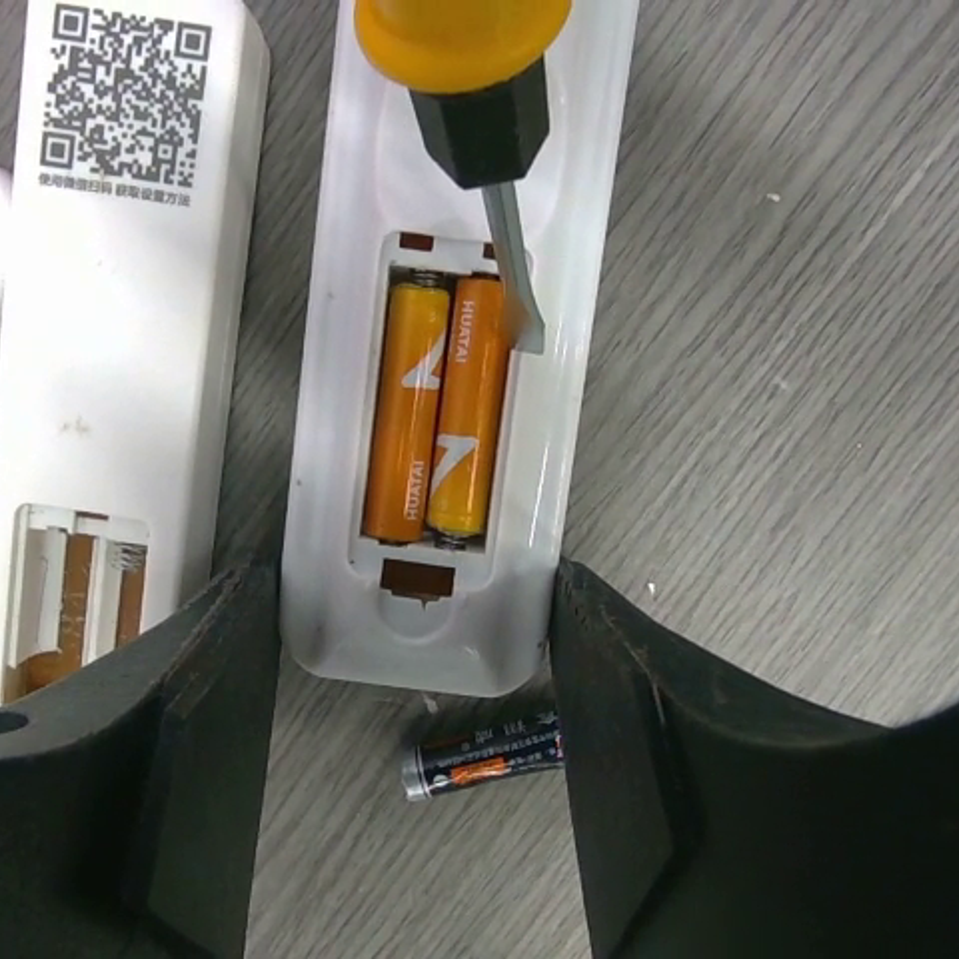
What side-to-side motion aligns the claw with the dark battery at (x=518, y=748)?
1.9 cm to the right.
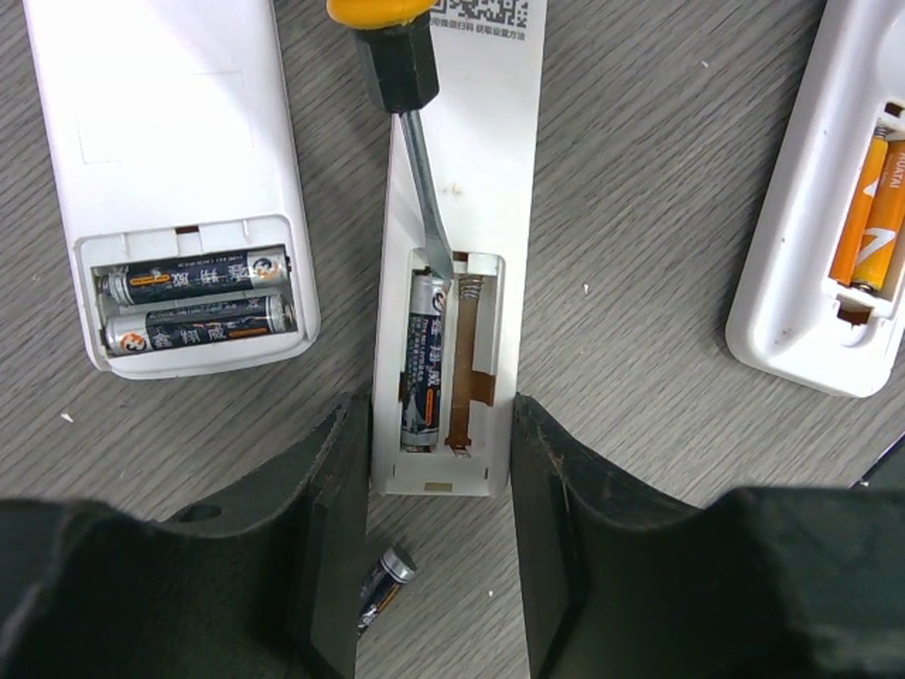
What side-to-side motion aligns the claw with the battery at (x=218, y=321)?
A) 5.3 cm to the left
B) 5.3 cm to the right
A)
